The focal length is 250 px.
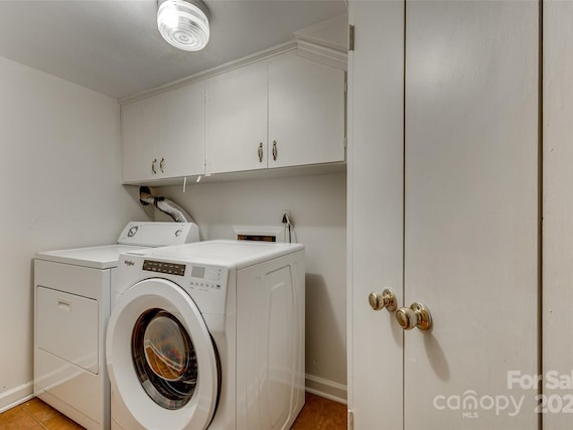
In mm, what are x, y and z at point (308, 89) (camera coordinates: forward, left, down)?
(1400, -124, -698)

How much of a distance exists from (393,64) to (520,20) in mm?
285

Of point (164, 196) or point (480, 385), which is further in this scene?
point (164, 196)

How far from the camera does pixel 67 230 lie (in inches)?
73.6

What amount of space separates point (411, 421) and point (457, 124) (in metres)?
0.74

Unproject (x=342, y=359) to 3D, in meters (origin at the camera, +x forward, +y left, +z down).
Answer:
(1.65, -0.37, 0.94)

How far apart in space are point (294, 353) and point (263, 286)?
1.86 ft

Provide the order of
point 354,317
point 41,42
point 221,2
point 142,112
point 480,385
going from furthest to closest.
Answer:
point 142,112 > point 41,42 > point 221,2 > point 354,317 > point 480,385

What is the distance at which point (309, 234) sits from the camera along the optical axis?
176 cm

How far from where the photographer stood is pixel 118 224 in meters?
2.19

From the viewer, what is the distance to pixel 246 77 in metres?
1.60

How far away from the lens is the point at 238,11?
1.22m

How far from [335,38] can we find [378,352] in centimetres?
139

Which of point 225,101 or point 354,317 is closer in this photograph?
point 354,317

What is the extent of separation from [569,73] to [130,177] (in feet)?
8.06

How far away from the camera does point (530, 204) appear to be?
430mm

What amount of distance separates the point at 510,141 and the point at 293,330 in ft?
4.31

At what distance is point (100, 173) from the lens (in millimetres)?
2055

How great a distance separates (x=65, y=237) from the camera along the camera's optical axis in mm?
1856

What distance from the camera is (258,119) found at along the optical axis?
155 centimetres

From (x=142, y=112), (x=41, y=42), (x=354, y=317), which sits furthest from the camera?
(x=142, y=112)

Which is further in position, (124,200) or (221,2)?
(124,200)

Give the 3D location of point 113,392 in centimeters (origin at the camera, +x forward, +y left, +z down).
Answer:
(121, 82, 84)
